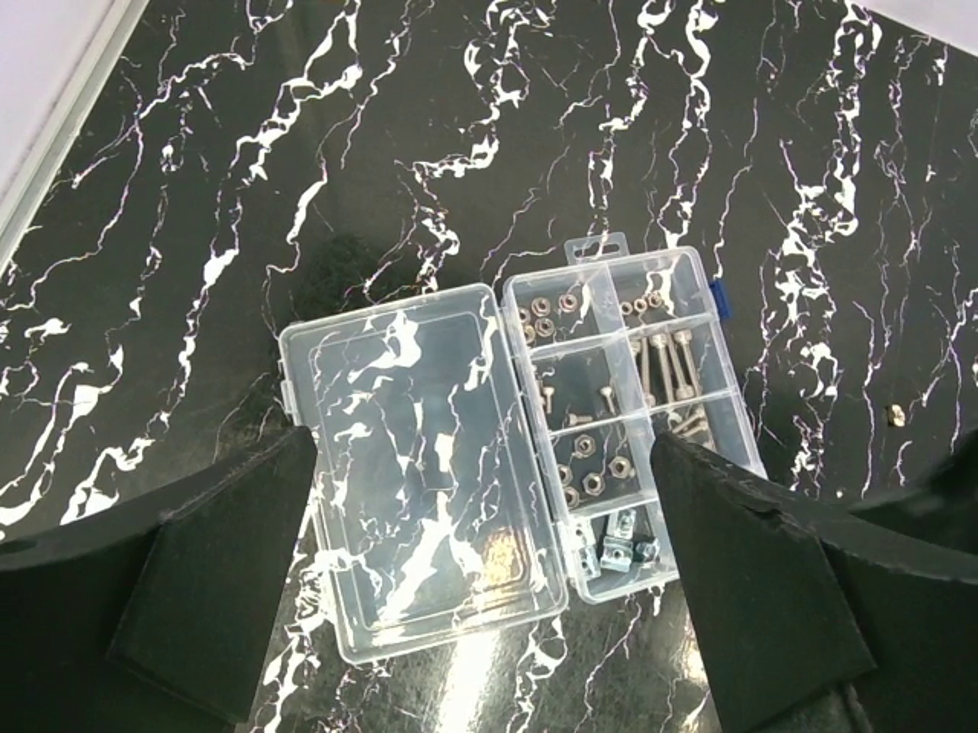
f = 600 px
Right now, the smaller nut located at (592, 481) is 9.9 in from the gripper tips.
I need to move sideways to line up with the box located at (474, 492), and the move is 0.4 in to the left.
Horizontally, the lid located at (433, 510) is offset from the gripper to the left.
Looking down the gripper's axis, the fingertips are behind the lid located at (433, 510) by 3.6 in.
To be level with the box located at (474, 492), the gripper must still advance 4.1 in.
